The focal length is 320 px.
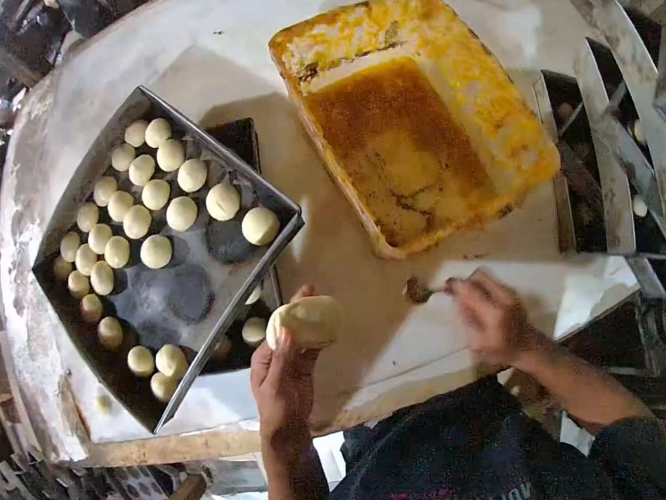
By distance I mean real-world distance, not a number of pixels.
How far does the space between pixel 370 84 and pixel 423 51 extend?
0.121m

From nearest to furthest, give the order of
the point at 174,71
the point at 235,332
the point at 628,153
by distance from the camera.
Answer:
the point at 628,153
the point at 235,332
the point at 174,71

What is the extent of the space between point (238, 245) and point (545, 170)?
461 mm

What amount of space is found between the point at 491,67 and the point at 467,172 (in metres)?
0.200

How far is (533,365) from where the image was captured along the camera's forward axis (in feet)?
0.962

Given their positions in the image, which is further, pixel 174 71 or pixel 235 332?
pixel 174 71

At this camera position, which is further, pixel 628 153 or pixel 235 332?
pixel 235 332

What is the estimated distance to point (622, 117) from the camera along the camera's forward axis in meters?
0.318

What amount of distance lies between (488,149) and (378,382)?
439 millimetres

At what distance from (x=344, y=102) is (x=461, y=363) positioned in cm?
50.9

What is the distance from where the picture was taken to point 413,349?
0.495 m

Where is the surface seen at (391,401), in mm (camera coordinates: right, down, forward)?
(94, 257, 492)

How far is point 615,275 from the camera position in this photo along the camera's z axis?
0.461 meters

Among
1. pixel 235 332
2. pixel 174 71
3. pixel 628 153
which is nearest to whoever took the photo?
pixel 628 153

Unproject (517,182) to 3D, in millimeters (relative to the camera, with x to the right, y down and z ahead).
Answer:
(286, -111, 435)

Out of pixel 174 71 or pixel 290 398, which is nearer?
pixel 290 398

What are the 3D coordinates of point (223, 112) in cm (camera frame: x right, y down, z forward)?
(-21.1, -25.5, 53.8)

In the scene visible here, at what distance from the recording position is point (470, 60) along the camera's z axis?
0.404 m

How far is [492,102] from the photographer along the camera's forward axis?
410mm

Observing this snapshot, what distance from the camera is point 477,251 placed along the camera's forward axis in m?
0.517

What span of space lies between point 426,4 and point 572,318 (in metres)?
0.639

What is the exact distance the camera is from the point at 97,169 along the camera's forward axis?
0.470m

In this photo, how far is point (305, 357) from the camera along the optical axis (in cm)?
32.7
